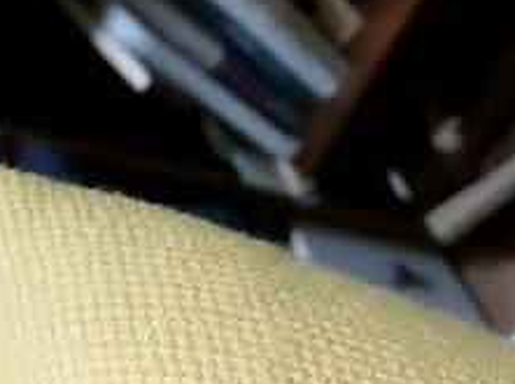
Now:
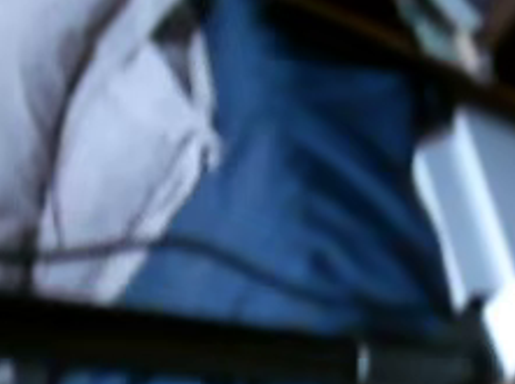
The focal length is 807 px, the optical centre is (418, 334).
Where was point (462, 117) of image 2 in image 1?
[299, 236]
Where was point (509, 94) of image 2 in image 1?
[338, 210]
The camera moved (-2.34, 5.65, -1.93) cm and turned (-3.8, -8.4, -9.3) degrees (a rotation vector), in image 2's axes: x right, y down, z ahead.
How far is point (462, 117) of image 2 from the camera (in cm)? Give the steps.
Match in image 1: (299, 236)
Lens distortion: small
Without the rotation = (299, 236) rotated by (3.8, 8.4, 9.3) degrees = (439, 174)
Shift in y = 174 - 117 = 57 px
Pixels from centre = 174 - 334 = -160 px
Depth = (focal length * move down - pixels from centre * move ahead) / shift = (807 * 5.65 - (-160) * (-1.93)) / 57 = (4559.55 - 308.8) / 57 = 4250.75 / 57 = 74.6 cm
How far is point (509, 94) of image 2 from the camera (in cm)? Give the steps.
Match in image 1: (338, 210)
Lens distortion: small
Without the rotation = (338, 210) rotated by (3.8, 8.4, 9.3) degrees = (482, 153)
Shift in y = 153 - 94 = 59 px
Pixels from centre = 153 - 334 = -181 px
Depth = (focal length * move down - pixels from centre * move ahead) / shift = (807 * 5.65 - (-181) * (-1.93)) / 59 = (4559.55 - 349.33) / 59 = 4210.22 / 59 = 71.4 cm
